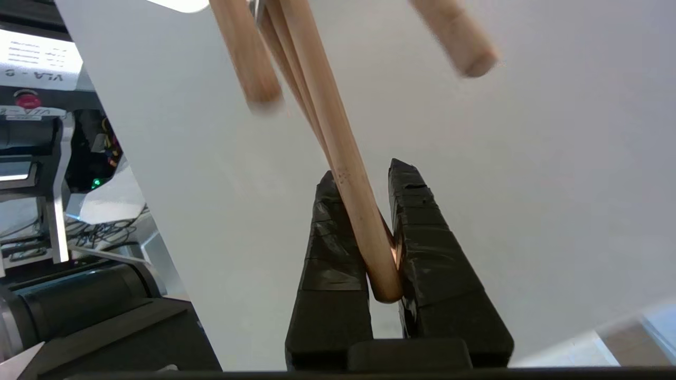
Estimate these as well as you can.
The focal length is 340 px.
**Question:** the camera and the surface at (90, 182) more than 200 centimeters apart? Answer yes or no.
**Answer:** No.

